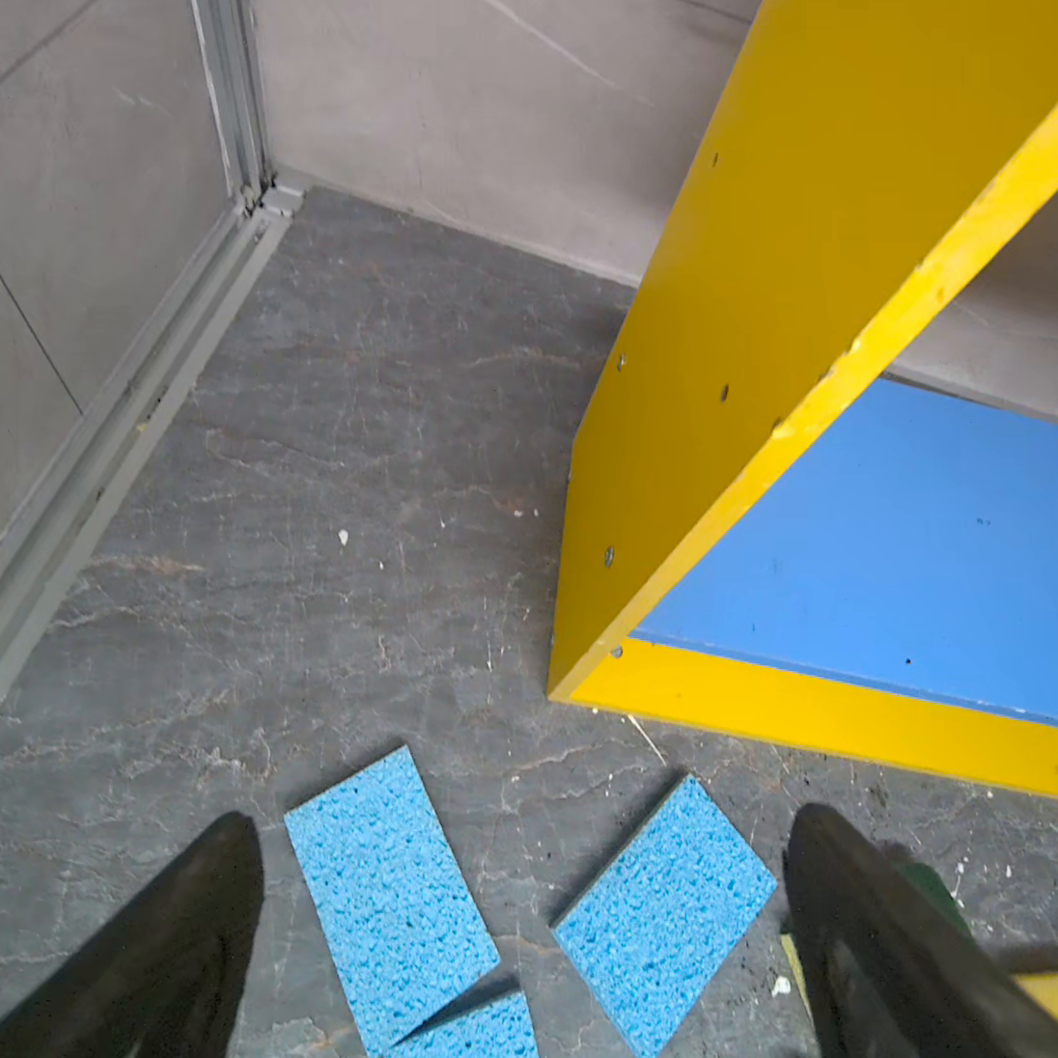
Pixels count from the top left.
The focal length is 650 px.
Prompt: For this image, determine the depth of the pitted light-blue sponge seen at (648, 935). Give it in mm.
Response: Approx. 367 mm

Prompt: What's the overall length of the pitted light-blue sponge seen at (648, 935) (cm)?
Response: Approx. 12.1 cm

